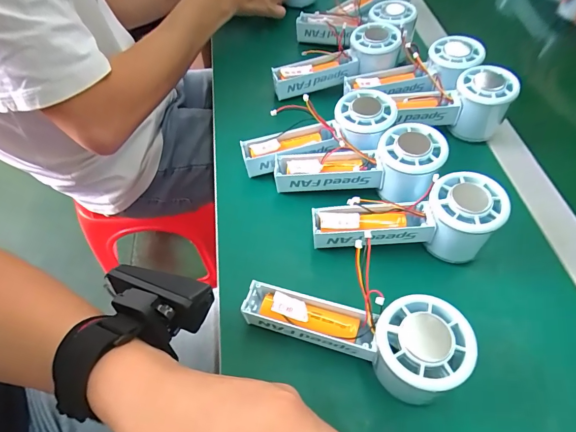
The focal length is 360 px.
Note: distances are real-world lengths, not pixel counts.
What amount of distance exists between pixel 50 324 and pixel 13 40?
0.262 meters

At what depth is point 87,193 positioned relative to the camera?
23.65 inches

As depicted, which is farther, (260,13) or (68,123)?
(260,13)

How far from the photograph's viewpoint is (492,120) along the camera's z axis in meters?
0.383

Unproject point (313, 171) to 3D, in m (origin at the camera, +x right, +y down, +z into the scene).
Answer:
(0.024, -0.041, 0.337)

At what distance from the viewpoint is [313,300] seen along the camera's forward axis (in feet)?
0.863

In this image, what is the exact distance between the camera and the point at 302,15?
0.492m

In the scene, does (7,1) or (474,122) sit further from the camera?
(474,122)

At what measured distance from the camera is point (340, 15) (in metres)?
0.482

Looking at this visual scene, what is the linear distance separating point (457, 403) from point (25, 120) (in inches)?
22.20

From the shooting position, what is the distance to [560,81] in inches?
28.06

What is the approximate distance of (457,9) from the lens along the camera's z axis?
87.2cm

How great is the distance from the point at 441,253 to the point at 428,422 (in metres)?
0.131

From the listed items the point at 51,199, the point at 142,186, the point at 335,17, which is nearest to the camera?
the point at 335,17

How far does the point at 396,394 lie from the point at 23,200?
6.442 feet

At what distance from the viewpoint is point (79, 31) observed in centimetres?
36.5

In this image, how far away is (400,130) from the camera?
0.326 metres

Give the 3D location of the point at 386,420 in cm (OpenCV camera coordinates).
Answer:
(6.7, 13.9, 24.8)

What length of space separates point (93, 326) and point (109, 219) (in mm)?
586

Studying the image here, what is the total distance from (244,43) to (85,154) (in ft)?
0.935

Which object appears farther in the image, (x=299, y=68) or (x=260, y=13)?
(x=260, y=13)

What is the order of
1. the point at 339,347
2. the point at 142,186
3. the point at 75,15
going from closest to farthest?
1. the point at 339,347
2. the point at 75,15
3. the point at 142,186

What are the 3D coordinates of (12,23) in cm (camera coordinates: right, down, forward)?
(-24.2, -16.9, 31.9)
